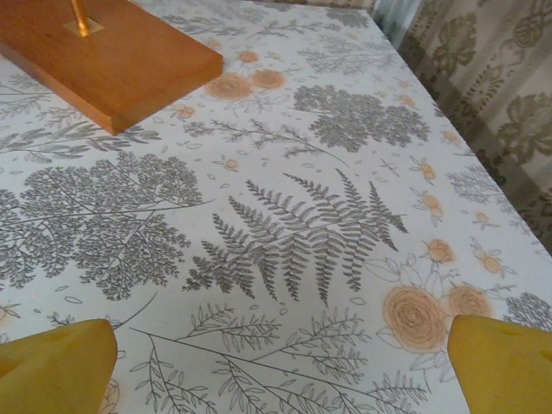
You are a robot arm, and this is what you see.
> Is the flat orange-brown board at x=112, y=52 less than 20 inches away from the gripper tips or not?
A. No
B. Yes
B
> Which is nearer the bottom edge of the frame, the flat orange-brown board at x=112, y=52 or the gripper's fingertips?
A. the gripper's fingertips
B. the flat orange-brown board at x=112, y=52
A
